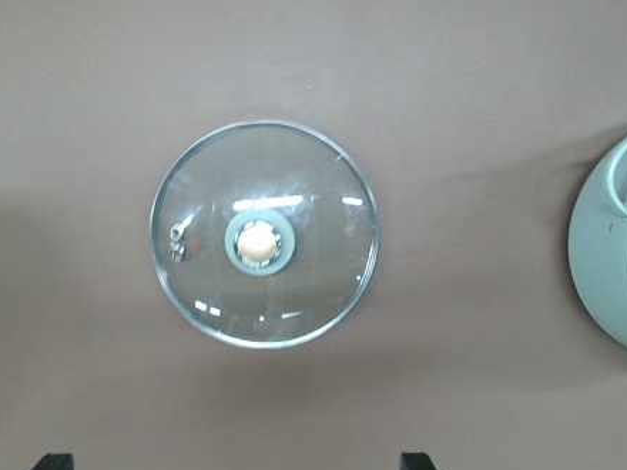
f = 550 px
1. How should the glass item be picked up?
Gently, by its central knob.
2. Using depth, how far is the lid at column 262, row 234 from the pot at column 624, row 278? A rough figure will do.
Around 316 mm.
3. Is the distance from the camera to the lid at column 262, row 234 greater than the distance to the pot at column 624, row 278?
Yes.
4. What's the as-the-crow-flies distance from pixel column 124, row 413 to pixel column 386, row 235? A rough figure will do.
The distance is about 350 mm.
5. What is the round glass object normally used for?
It is used to cover a pot or pan while cooking.
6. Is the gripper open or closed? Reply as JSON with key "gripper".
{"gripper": "open"}
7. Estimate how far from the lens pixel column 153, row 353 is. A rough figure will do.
It's roughly 591 mm from the lens.
